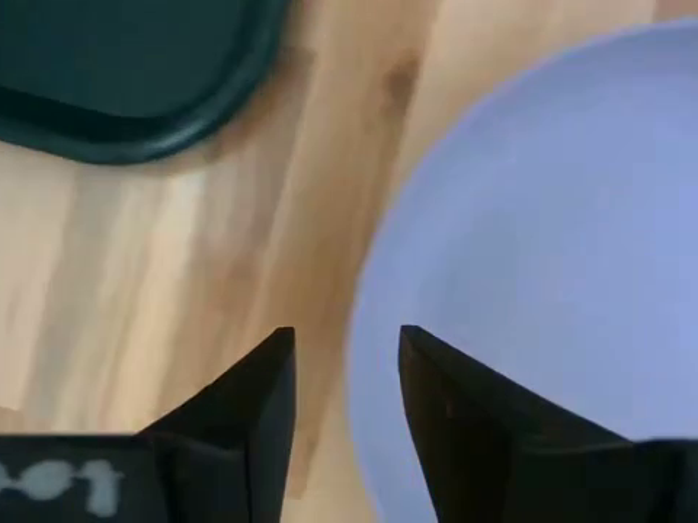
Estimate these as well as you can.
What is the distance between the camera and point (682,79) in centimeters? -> 19.3
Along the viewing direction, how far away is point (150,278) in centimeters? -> 19.6
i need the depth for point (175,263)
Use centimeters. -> 19.7
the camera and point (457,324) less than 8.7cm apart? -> no
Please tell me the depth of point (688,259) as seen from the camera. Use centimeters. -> 21.5
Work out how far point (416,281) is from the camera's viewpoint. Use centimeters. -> 20.4
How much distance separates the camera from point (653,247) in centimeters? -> 21.3
